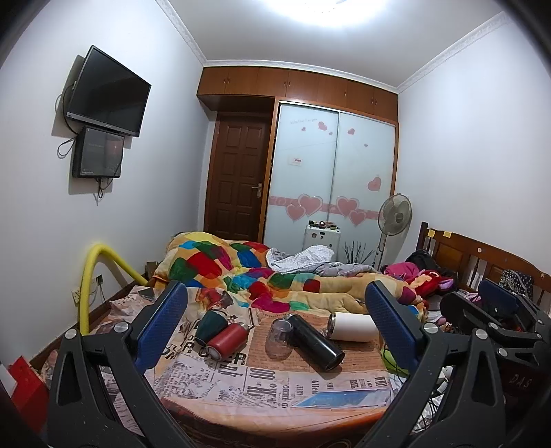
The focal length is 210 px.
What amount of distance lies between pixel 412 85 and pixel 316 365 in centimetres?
283.2

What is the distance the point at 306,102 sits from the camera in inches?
86.86

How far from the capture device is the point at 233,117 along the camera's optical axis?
290.0 cm

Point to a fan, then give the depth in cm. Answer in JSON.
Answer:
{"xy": [394, 217], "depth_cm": 186.0}

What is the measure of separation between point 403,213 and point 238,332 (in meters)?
1.97

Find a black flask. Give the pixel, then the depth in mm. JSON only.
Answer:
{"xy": [315, 342], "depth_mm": 462}

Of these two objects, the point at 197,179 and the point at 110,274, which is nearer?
the point at 110,274

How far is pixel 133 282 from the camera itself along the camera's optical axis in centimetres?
147.8

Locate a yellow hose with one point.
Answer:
[90,276]

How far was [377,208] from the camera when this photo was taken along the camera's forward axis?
2382 mm

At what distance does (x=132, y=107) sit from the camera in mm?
1088

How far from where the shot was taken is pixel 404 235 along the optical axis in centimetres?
201.2

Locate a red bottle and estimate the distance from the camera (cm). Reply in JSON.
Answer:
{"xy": [227, 340], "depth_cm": 45.0}

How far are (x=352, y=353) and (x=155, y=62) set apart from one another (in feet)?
7.41

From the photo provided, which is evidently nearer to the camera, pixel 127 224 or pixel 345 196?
pixel 127 224

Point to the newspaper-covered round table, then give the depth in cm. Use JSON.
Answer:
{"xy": [241, 396], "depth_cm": 32.9}

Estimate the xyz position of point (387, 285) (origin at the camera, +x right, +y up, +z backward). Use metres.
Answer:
(0.521, -0.297, -0.869)

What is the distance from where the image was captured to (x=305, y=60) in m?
1.97

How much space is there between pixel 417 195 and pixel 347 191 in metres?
0.84

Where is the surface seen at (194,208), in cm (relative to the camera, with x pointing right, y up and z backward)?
(-119.5, 19.3, -290.3)

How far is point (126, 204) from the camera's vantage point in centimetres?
136.5

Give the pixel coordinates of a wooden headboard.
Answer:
(482, 262)

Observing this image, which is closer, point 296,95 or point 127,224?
point 127,224
